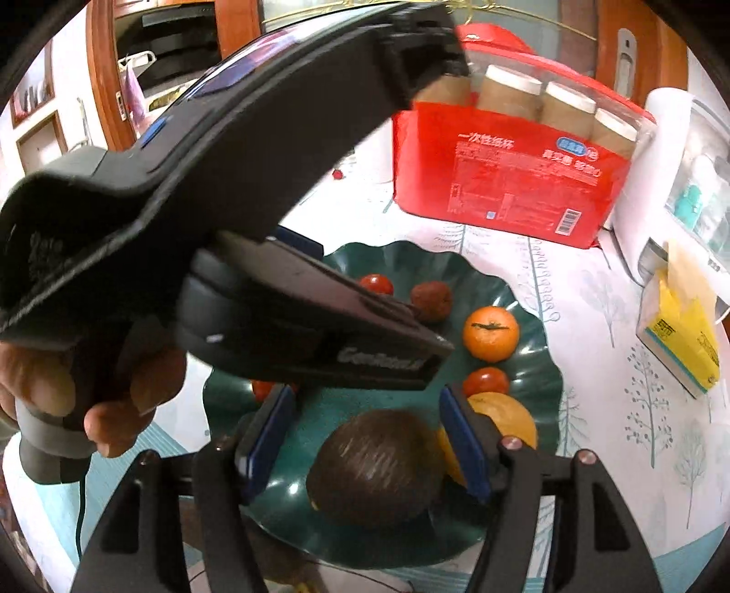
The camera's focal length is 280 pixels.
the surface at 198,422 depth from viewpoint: 17.0 centimeters
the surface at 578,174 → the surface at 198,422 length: 41.8 centimeters
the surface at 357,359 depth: 6.9 centimeters
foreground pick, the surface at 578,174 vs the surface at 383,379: the surface at 383,379
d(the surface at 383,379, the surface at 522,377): 13.8 centimeters
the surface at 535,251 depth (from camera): 27.9 centimeters
